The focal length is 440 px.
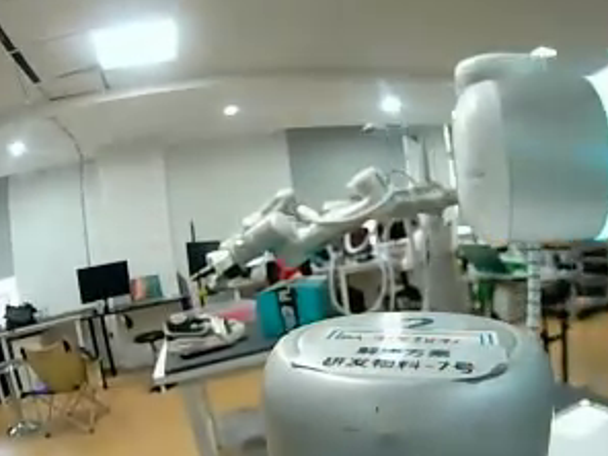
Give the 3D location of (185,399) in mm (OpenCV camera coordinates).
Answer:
(-399, 518, 1278)

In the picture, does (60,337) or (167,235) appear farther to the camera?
(167,235)

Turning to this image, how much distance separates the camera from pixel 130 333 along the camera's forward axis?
4.223 meters

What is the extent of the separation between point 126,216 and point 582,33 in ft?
16.036

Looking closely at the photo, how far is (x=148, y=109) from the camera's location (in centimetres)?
390.6

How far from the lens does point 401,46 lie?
3.437 m

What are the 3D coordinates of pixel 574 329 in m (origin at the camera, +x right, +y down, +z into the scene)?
(2.348, 0.866, 3.213)

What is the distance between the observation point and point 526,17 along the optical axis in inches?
109.79

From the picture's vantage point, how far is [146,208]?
15.692ft

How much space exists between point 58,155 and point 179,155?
1.495m

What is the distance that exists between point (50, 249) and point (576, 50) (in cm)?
578.5

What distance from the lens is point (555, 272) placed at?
200.4 centimetres

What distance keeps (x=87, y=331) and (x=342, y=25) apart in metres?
3.852

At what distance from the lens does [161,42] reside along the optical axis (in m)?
2.760

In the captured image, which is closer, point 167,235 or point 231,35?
point 231,35

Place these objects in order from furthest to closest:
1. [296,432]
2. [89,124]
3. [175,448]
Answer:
1. [89,124]
2. [175,448]
3. [296,432]

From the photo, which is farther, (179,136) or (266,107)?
(179,136)

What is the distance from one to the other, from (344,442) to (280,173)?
5234 mm

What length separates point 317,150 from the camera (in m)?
5.158

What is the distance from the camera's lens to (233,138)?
16.817 ft

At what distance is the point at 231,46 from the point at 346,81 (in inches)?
49.33

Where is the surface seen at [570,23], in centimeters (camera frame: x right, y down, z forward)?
(198.7, -176.9, 277.7)

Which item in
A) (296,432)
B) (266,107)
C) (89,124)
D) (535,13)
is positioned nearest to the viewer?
(296,432)
